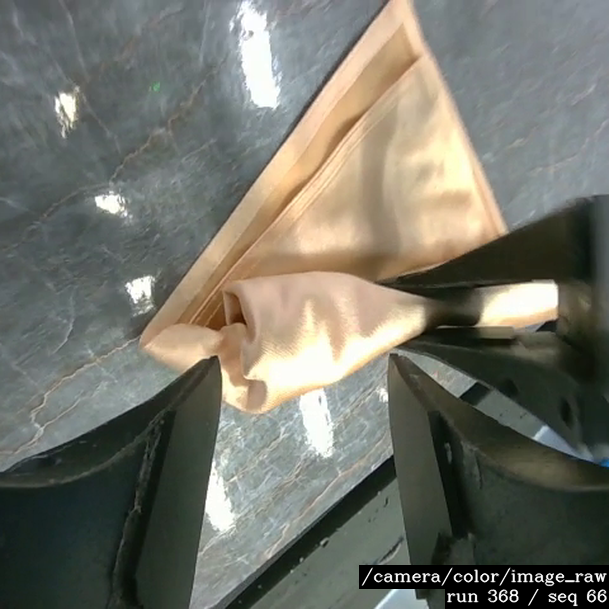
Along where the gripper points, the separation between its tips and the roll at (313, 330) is 2.6 centimetres.
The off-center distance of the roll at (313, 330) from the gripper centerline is 0.3 centimetres to the right.
